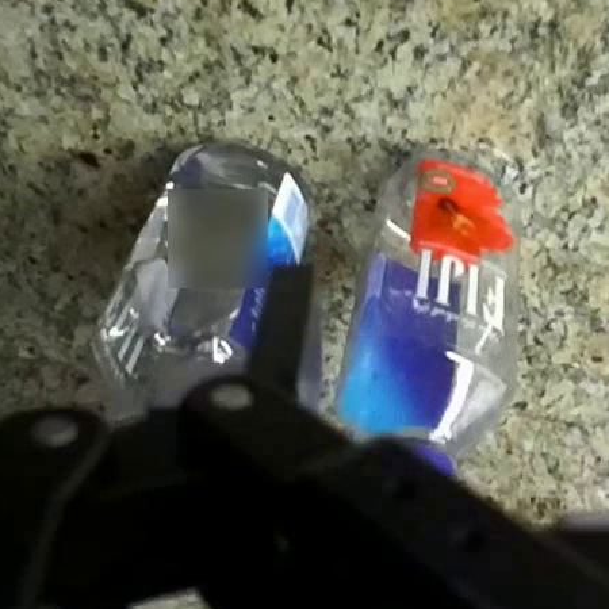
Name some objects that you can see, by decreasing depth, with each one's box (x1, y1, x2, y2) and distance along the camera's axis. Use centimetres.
1. clear plastic water bottle: [336, 150, 518, 470]; 38.1 cm
2. clear plastic water bottle: [93, 142, 322, 421]; 37.2 cm

